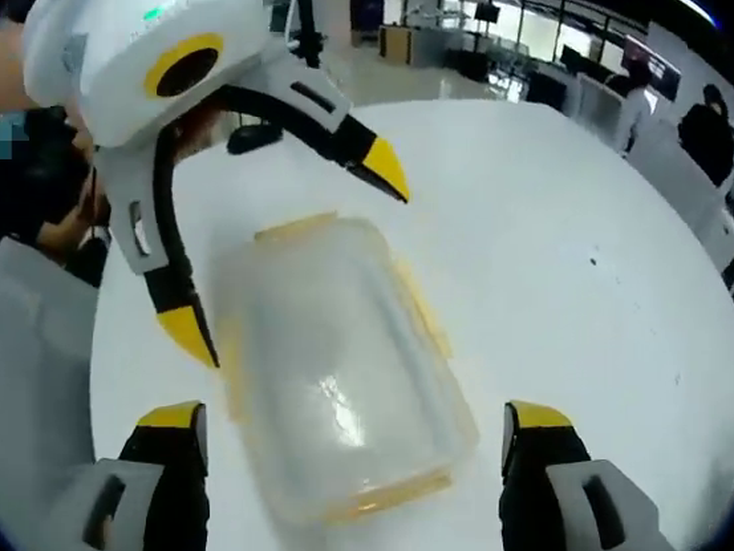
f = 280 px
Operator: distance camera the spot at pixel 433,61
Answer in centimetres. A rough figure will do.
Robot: It's 332 cm away.
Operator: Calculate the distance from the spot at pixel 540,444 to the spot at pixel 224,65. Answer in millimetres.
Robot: I get 166 mm.
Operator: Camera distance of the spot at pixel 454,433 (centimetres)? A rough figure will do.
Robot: Depth: 17 cm.
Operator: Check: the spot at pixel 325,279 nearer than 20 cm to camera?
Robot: no
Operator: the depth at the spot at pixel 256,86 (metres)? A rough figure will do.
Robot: Around 0.10 m.
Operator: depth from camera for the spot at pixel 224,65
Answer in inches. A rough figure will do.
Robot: About 3 in.
